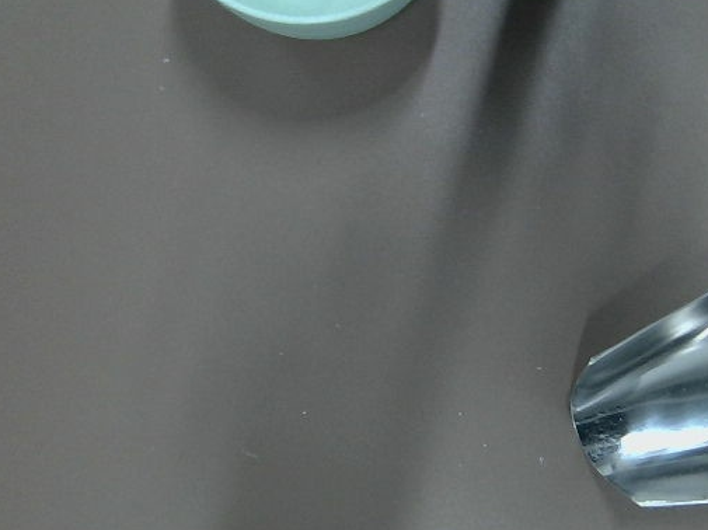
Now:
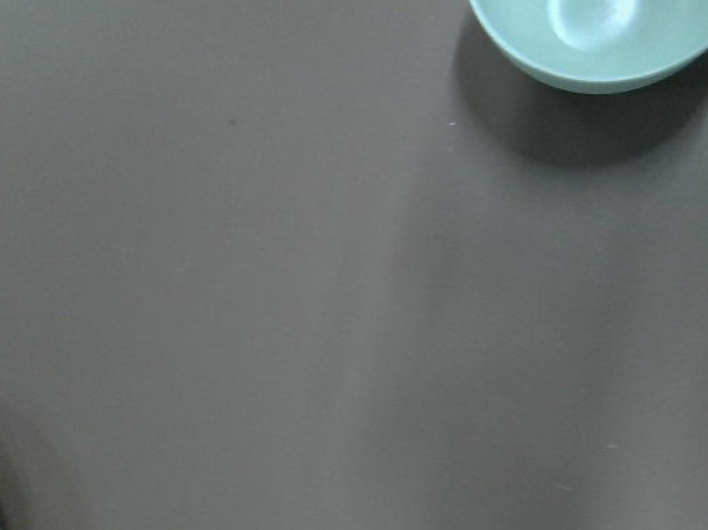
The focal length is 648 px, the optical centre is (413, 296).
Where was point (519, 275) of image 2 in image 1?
[233, 233]
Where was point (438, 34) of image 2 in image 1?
out of view
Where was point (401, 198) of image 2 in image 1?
[110, 145]
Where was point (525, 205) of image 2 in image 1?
[242, 158]
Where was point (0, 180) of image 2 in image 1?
out of view
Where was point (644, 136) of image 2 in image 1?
[366, 90]
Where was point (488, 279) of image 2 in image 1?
[201, 237]
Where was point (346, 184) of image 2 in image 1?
[50, 127]
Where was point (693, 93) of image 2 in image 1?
[417, 47]
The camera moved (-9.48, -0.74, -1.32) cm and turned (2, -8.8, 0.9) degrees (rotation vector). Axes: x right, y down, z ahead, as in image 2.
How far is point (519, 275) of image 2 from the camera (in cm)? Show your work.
Match in image 1: (233, 233)
Lens distortion: small
Corrected for the turn = (233, 233) rotated by (-2, 8.8, -0.9) degrees = (336, 259)
Shift in x = 336 − 519 = -183 px
Pixels from centre = 336 − 413 = -77 px
Depth = (focal length × move right − pixels from centre × move ahead) / shift = (648 × (-9.48) − (-77) × (-1.32)) / (-183) = (-6143.04 − 101.64) / (-183) = -6244.68 / (-183) = 34.1 cm
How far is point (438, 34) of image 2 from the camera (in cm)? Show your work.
Match in image 1: out of view, so can't triangulate
Depth by eye ≈ 36.5 cm
